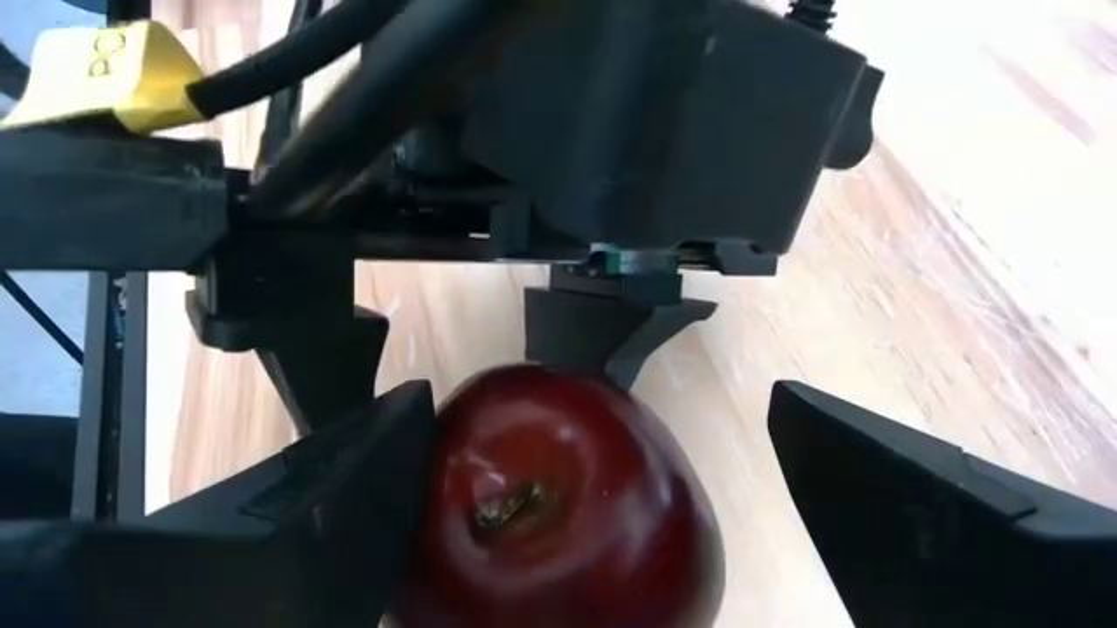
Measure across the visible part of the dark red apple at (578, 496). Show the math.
Physical size ≈ 4.7 cm
Endpoints: (428, 496), (705, 496)
Size in pixels = 705 − 428 = 277 px
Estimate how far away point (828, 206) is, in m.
0.220
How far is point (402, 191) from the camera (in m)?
0.117
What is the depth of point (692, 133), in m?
0.078
